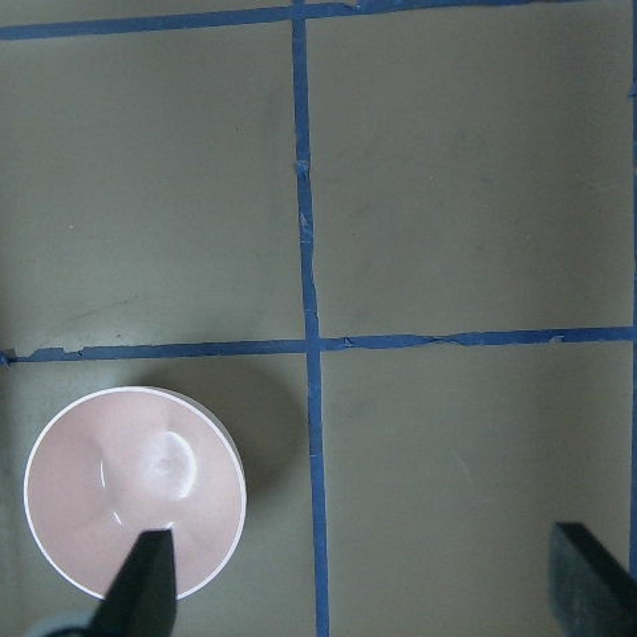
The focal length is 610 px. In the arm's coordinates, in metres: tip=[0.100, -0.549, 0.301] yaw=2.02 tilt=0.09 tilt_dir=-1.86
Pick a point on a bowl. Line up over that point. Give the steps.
Bowl: at (130, 461)
Where the gripper would land: (357, 384)
Gap right in the picture ~ -0.173 m
Gap up in the picture ~ -0.058 m
Picture right, in the arm's axes = (cos(yaw), sin(yaw)) = (cos(2.02), sin(2.02)) = (-0.434, 0.901)
Picture up, in the arm's axes = (-sin(yaw), cos(yaw)) = (-0.901, -0.434)
Move = gap right * picture right + gap up * picture up = -0.173 * (-0.434, 0.901) + (-0.058) * (-0.901, -0.434) = (0.127, -0.131) m
Target = tip + move = (0.100, -0.549) + (0.127, -0.131) = (0.227, -0.680) m
Distance to move = sqrt(0.127**2 + (-0.131)**2) = 0.182 m
Lined up before moving (within 0.02 m)? 0.182 >= 0.02, so no
